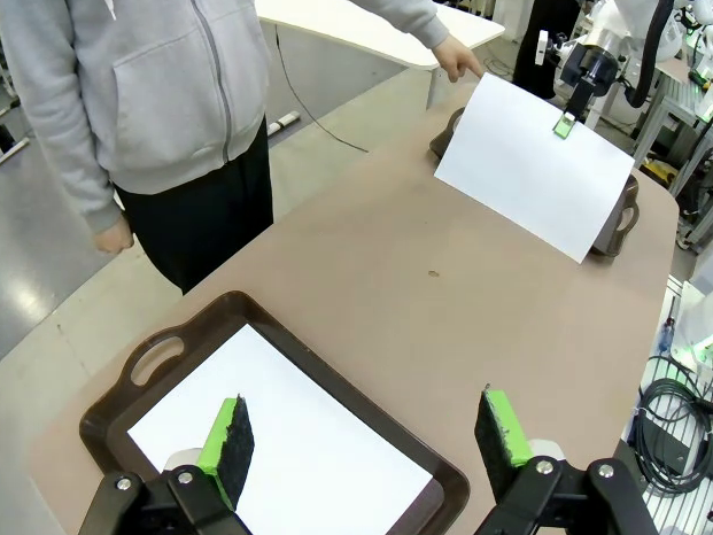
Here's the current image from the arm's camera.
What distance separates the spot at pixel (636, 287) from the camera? 60 centimeters
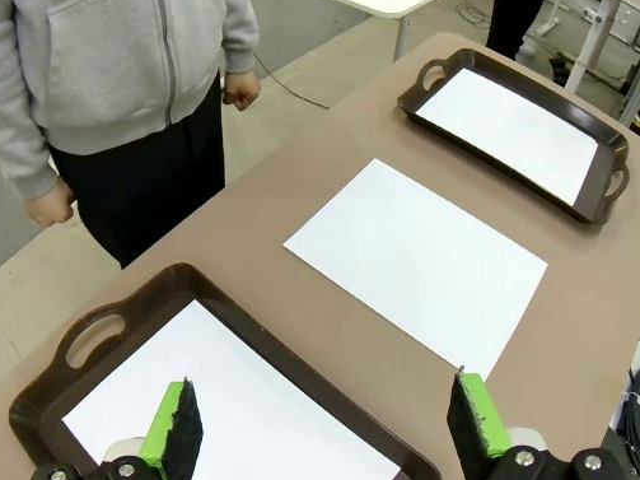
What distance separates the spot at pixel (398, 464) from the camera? 42 centimeters
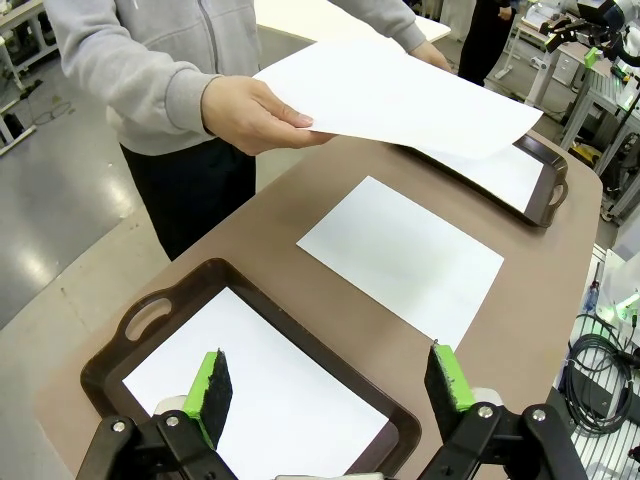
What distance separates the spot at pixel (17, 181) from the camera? 188 centimeters
